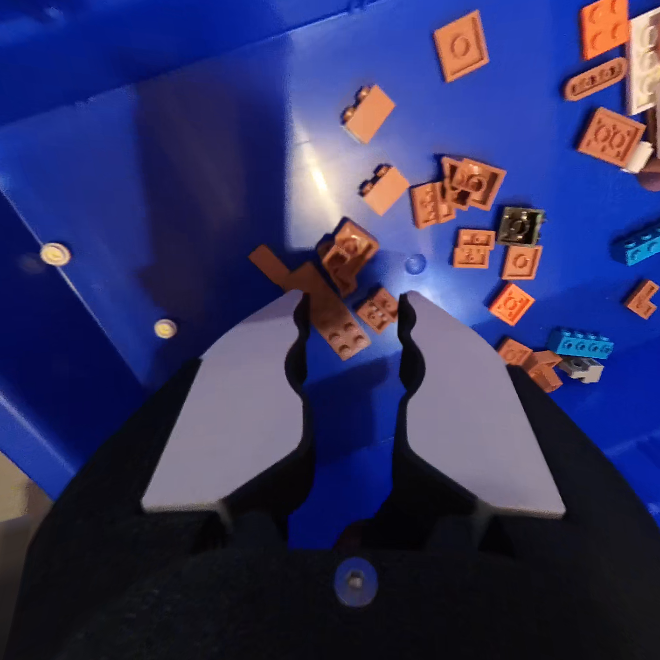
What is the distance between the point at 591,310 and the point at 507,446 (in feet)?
0.504

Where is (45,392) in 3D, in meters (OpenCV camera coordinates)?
(-0.088, 0.019, 0.126)

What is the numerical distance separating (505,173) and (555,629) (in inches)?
5.52

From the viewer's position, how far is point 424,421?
0.078 meters

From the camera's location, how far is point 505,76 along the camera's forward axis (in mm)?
131

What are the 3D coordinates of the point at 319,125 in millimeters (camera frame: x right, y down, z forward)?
(-3, -74, 132)

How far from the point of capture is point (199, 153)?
0.133 m

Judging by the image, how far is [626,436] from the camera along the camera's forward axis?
16.2 cm

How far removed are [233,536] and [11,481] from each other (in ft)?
0.607

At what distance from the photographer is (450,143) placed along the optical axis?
5.50 inches

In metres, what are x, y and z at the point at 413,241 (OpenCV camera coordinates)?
(0.036, -0.038, 0.156)

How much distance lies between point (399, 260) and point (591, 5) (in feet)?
0.359

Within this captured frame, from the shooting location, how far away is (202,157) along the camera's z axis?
133mm

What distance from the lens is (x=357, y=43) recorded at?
0.122 metres

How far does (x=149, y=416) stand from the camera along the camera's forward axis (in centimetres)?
8.2

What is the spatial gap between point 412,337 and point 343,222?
0.222 feet

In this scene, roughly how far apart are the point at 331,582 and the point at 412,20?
0.156 metres

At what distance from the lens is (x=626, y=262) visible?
0.163 metres
